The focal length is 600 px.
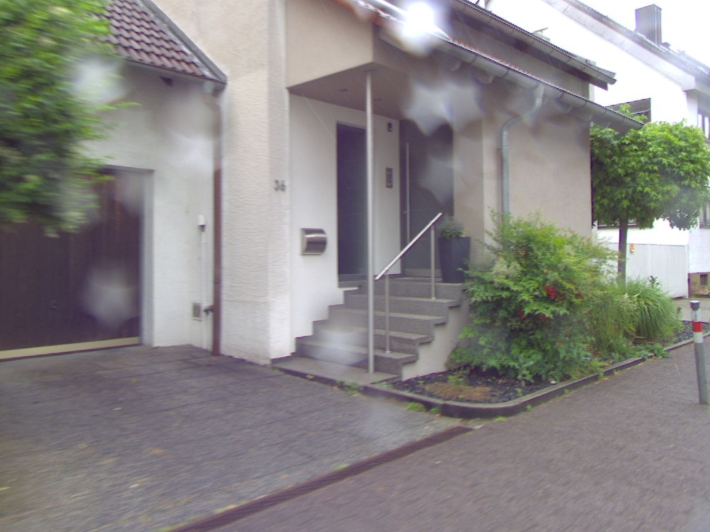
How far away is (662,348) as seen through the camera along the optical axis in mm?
8708

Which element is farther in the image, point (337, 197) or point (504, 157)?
point (337, 197)

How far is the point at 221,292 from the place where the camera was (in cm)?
762

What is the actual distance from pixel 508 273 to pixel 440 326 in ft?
3.10

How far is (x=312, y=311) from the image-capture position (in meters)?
7.79

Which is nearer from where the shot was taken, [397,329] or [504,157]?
[397,329]

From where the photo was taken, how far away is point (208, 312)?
780 centimetres

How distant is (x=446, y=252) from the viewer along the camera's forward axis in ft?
25.9

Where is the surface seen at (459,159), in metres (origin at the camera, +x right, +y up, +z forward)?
(1.36, 1.36, 8.28)

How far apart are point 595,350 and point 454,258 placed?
2.39 m

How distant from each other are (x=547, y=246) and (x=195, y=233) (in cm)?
439

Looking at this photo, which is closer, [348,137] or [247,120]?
[247,120]

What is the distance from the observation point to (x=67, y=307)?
7085 millimetres

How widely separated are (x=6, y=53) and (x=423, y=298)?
5.63 meters

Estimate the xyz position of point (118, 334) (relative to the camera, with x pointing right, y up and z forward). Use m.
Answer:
(-3.10, -0.88, 7.63)

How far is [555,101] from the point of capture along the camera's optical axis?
9249mm

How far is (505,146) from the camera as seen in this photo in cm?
824

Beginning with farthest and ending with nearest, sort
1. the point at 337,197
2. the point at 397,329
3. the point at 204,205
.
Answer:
the point at 337,197, the point at 204,205, the point at 397,329

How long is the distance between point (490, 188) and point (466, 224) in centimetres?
53

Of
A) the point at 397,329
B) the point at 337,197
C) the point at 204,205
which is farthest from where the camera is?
the point at 337,197

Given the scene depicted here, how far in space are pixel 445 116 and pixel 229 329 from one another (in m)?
4.16

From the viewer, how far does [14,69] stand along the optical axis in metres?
2.60

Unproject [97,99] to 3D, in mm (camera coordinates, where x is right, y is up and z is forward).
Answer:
(-3201, 2006, 7104)
